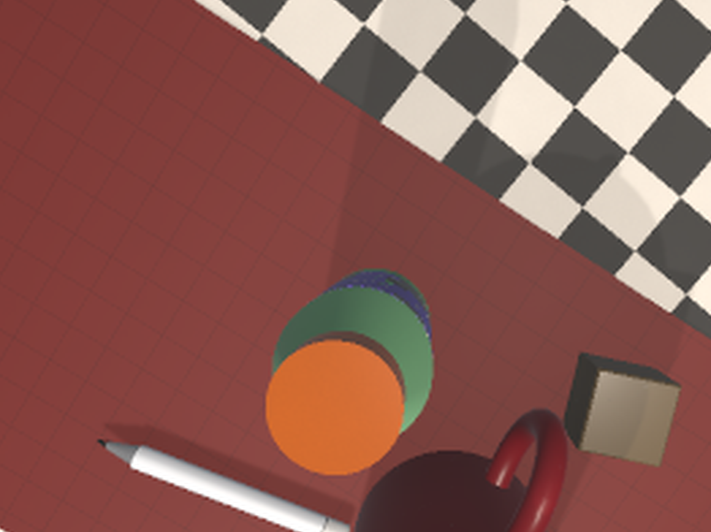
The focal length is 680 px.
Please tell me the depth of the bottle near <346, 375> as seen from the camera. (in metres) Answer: 0.148
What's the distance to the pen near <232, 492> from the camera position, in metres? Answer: 0.270
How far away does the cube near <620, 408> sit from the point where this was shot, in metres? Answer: 0.230
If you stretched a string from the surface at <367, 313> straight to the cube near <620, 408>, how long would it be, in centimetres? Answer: 11.3
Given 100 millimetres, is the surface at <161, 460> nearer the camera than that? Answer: No.
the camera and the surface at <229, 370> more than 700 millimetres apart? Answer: No.
